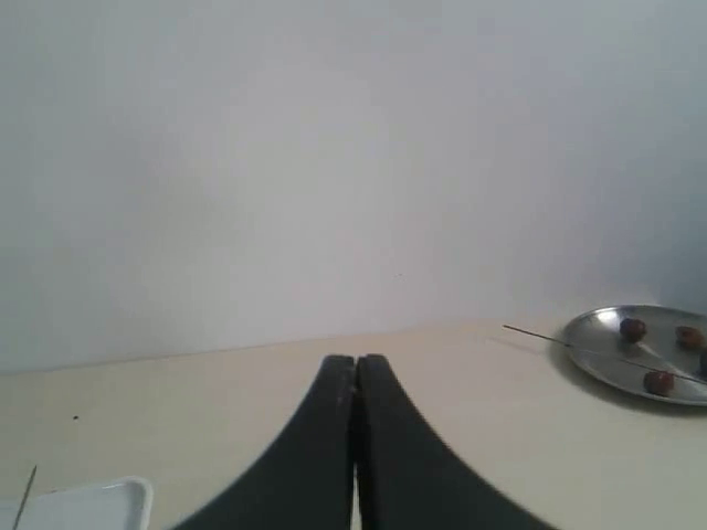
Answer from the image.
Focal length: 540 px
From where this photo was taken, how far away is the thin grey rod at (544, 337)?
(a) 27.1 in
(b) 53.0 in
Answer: a
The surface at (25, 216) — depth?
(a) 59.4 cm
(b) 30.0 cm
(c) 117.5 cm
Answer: a
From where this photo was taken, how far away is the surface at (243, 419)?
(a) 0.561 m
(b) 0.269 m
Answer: a
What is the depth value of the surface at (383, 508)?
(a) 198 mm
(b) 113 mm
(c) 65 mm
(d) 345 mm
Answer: c
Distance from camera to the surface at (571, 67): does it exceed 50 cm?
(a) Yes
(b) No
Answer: a
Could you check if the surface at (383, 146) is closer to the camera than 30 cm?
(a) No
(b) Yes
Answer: a
